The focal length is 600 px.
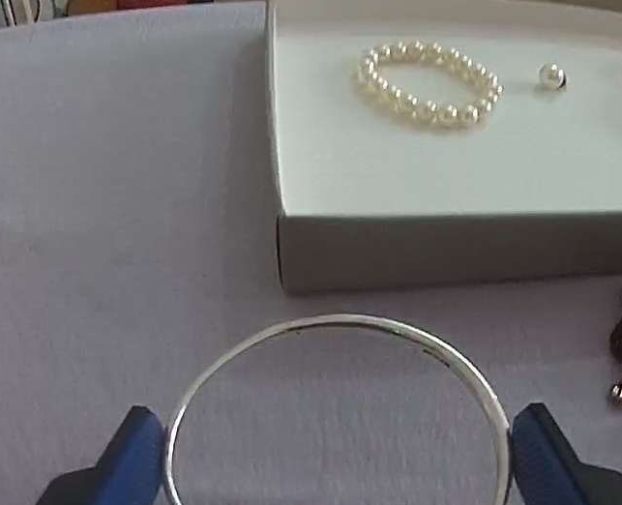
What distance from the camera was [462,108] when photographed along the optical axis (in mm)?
259

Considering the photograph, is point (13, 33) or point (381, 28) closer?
point (381, 28)

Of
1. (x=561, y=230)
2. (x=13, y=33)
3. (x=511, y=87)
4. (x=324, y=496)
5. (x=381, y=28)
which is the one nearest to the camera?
(x=324, y=496)

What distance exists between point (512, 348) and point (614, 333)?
0.126 ft

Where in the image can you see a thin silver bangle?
(295, 331)

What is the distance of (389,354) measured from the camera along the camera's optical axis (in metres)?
0.181

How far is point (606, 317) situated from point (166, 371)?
0.489ft

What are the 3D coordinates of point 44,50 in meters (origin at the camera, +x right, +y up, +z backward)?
(-0.165, 0.124, -0.325)

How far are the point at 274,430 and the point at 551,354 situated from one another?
9.2 centimetres

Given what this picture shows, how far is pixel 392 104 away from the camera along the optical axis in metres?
0.266

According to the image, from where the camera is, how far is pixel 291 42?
1.024 ft

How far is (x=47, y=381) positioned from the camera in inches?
6.84

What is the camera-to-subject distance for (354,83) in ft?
0.934

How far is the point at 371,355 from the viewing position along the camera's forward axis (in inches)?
7.15

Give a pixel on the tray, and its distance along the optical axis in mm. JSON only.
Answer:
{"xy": [585, 252], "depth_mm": 189}

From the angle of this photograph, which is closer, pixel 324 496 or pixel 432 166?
pixel 324 496

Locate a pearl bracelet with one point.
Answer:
(428,87)

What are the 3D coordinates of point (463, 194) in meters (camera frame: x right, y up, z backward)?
(0.060, 0.023, -0.230)

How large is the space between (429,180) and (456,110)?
0.149 feet

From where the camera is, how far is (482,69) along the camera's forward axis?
0.936 feet

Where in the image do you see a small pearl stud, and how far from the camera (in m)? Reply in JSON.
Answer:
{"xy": [553, 79], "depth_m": 0.283}
